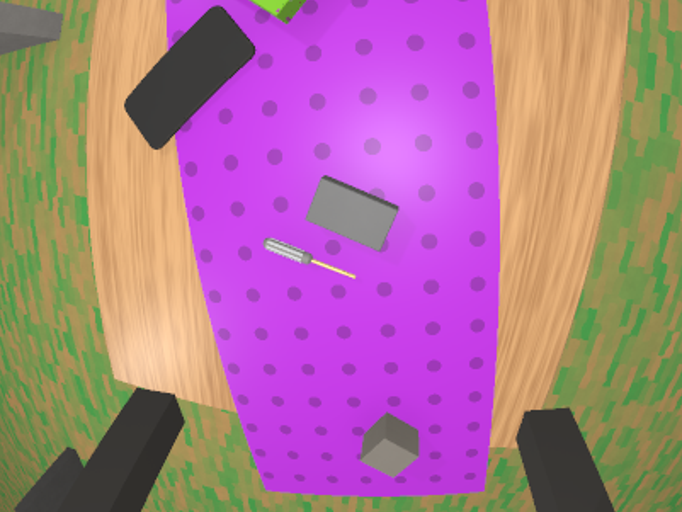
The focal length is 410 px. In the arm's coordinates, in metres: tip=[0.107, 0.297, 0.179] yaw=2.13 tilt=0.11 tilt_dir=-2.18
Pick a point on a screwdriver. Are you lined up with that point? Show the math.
Screwdriver: at (298, 254)
Spot straight below the gripper: (388, 214)
Error right in the picture ≈ -0.089 m
Error up in the picture ≈ -0.044 m
Picture right, in the arm's axes = (cos(yaw), sin(yaw)) = (cos(2.13), sin(2.13)) = (-0.531, 0.848)
Picture up, in the arm's axes = (-sin(yaw), cos(yaw)) = (-0.848, -0.531)
Move = error right × picture right + error up × picture up = -0.089 × (-0.531, 0.848) + (-0.044) × (-0.848, -0.531) = (0.085, -0.052) m
New position = tip + move = (0.107, 0.297) + (0.085, -0.052) = (0.192, 0.245) m
Length of the move = √(0.085² + (-0.052)²) = 0.100 m
Lined up (within 0.02 m)? 0.100 ≥ 0.02, so no
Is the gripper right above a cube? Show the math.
Cube: at (390, 444)
Spot straight below the gripper: (388, 214)
Error right in the picture ≈ 0.009 m
Error up in the picture ≈ -0.251 m
Picture right, in the arm's axes = (cos(yaw), sin(yaw)) = (cos(2.13), sin(2.13)) = (-0.531, 0.848)
Picture up, in the arm's axes = (-sin(yaw), cos(yaw)) = (-0.848, -0.531)
Move = error right × picture right + error up × picture up = 0.009 × (-0.531, 0.848) + (-0.251) × (-0.848, -0.531) = (0.208, 0.141) m
New position = tip + move = (0.107, 0.297) + (0.208, 0.141) = (0.315, 0.438) m
Length of the move = √(0.208² + 0.141²) = 0.251 m
Lined up (within 0.02 m)? 0.251 ≥ 0.02, so no
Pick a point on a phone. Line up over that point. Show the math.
Phone: at (187, 75)
Spot straight below the gripper: (388, 214)
Error right in the picture ≈ -0.205 m
Error up in the picture ≈ 0.140 m
Picture right, in the arm's axes = (cos(yaw), sin(yaw)) = (cos(2.13), sin(2.13)) = (-0.531, 0.848)
Picture up, in the arm's axes = (-sin(yaw), cos(yaw)) = (-0.848, -0.531)
Move = error right × picture right + error up × picture up = -0.205 × (-0.531, 0.848) + 0.140 × (-0.848, -0.531) = (-0.010, -0.248) m
New position = tip + move = (0.107, 0.297) + (-0.010, -0.248) = (0.097, 0.049) m
Length of the move = √((-0.010)² + (-0.248)²) = 0.248 m
Lined up before moving (within 0.02 m)? 0.248 ≥ 0.02, so no
